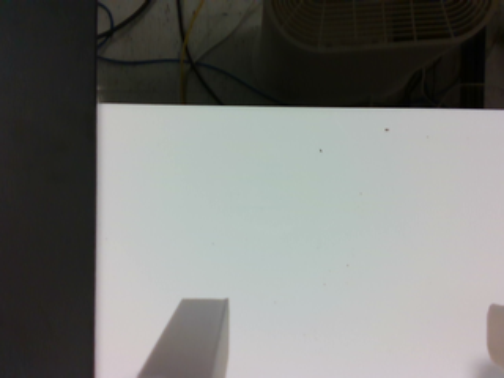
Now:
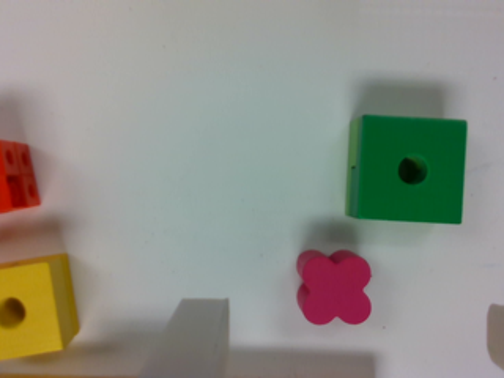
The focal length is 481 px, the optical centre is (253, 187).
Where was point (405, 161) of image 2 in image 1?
out of view
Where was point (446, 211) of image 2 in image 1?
out of view
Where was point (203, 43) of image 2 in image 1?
[339, 333]
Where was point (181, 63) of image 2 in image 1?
[319, 352]
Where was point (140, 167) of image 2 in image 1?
out of view
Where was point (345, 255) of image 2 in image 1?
out of view
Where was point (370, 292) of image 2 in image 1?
out of view
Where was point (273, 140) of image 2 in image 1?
out of view
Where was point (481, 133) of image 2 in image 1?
out of view
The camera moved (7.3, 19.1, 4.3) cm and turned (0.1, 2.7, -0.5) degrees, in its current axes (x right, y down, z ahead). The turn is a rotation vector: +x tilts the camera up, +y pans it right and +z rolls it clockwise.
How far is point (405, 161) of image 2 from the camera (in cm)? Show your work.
Match in image 1: out of view, so can't triangulate
Depth by eye ≈ 29.0 cm
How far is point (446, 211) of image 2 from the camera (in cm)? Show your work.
Match in image 1: out of view, so can't triangulate
Depth by eye ≈ 27.7 cm
